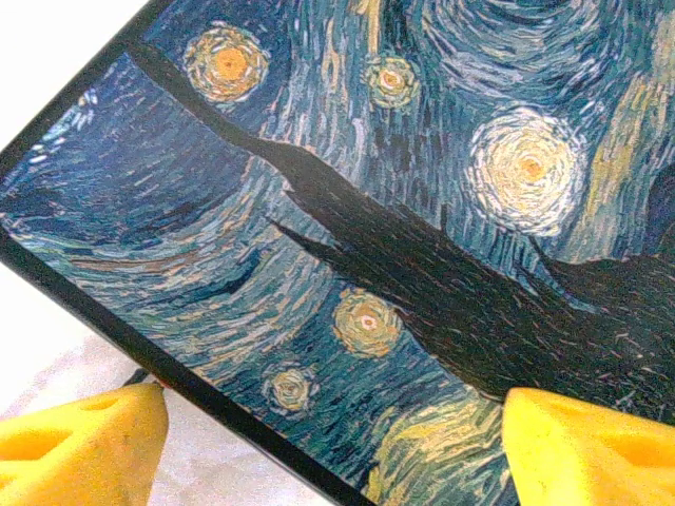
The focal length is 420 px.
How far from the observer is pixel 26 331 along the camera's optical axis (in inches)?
6.08

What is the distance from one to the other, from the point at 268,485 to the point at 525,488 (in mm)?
113

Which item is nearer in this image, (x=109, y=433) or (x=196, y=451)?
(x=109, y=433)

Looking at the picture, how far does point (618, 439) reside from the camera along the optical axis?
0.07 metres

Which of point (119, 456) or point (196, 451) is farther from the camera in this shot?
point (196, 451)

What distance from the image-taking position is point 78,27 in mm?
164

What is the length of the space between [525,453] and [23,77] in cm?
20.8

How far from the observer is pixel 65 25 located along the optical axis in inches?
6.44

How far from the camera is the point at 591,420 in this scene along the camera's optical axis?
74mm

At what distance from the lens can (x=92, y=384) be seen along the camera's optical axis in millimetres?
157

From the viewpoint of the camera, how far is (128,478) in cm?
7.9

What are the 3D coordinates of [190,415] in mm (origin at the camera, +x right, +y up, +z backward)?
(-55, -63, -162)

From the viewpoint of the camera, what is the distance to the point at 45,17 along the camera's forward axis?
0.533ft

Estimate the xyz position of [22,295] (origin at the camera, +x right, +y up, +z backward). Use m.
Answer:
(-0.116, -0.015, -0.155)

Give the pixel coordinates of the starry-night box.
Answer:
(369,211)
